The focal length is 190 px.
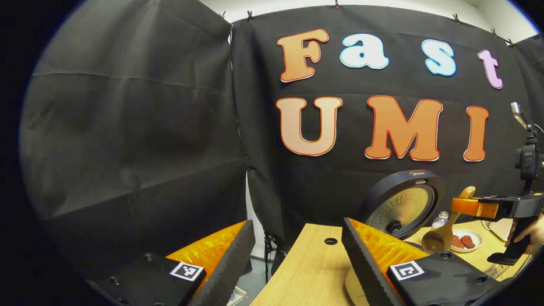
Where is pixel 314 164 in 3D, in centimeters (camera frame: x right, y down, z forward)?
(20.7, 6.3, 89.9)

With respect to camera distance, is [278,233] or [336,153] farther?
[278,233]

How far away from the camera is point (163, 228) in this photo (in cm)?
54.2

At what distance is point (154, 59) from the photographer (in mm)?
531

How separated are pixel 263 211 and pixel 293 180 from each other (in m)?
0.322

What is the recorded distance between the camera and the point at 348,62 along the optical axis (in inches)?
28.49

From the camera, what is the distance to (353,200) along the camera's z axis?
0.816 metres

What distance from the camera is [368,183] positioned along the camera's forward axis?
2.526 feet

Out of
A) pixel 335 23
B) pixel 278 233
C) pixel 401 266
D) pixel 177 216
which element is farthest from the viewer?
pixel 278 233

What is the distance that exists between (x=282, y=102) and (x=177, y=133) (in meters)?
0.541

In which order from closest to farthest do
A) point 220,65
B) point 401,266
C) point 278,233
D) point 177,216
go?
point 401,266 → point 177,216 → point 220,65 → point 278,233

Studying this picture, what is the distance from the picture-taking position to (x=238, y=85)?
3.320ft

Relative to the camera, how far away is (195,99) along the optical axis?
2.495 ft

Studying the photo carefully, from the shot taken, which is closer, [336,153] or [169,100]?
[169,100]

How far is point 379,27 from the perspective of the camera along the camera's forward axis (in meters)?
0.613

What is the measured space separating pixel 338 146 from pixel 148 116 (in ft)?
2.630

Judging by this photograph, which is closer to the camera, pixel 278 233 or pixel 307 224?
pixel 307 224

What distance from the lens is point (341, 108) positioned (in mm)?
783

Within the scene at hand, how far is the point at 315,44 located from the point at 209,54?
0.563 m

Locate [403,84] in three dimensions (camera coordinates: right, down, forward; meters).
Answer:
(0.577, -0.347, 0.626)

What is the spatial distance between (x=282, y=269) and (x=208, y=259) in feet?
2.029

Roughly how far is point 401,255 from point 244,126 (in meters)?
1.025

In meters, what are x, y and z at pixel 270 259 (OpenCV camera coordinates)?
(-0.043, 0.944, 1.248)
